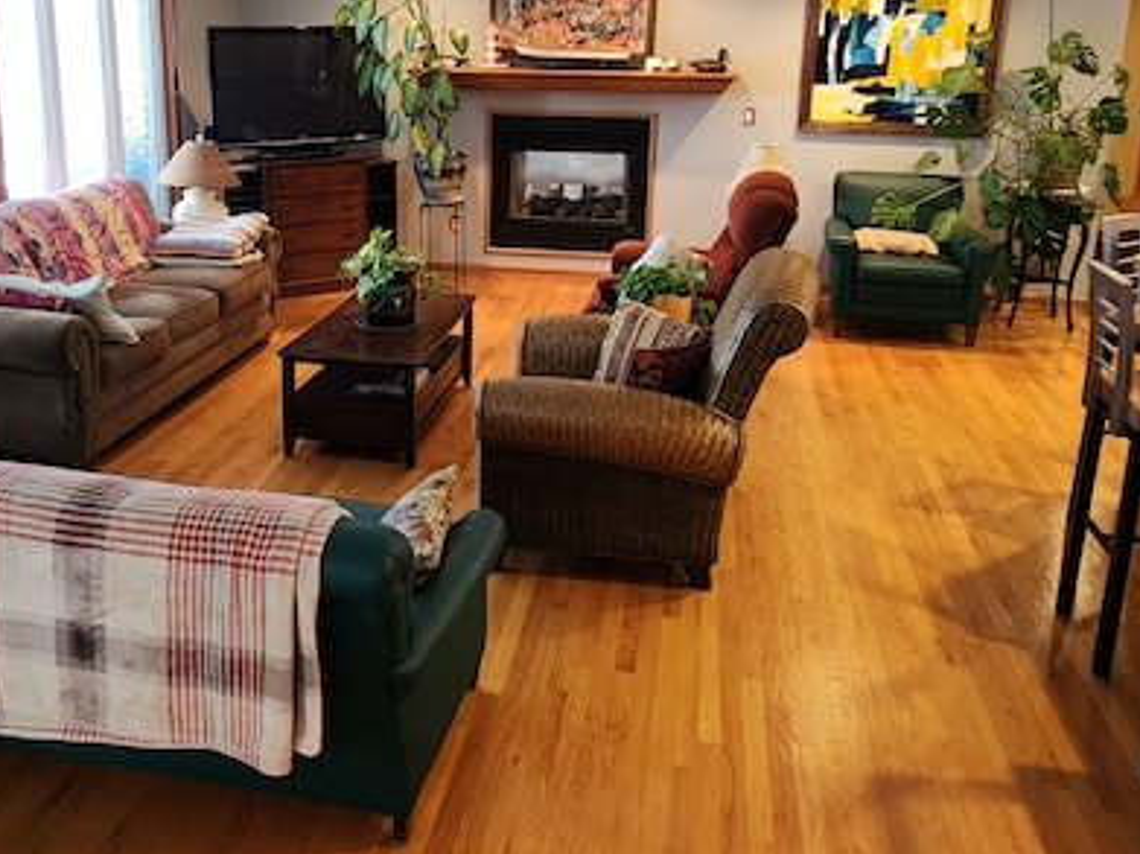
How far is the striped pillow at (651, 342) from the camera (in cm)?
322.1
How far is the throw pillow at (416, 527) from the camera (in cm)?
219.1
